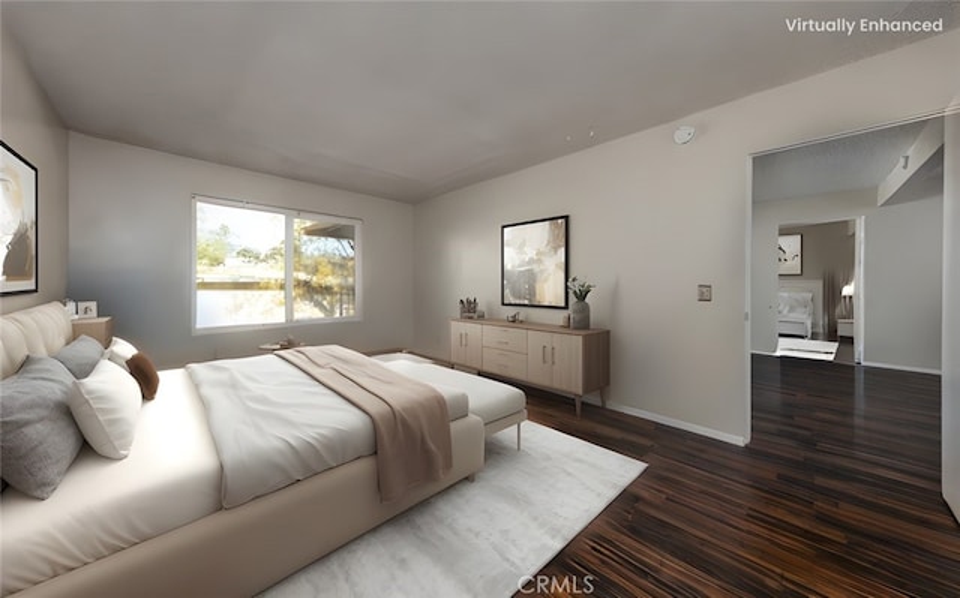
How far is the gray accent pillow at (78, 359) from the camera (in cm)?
188.6
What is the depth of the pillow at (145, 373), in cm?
201.6
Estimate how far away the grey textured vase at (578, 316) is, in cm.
350.6
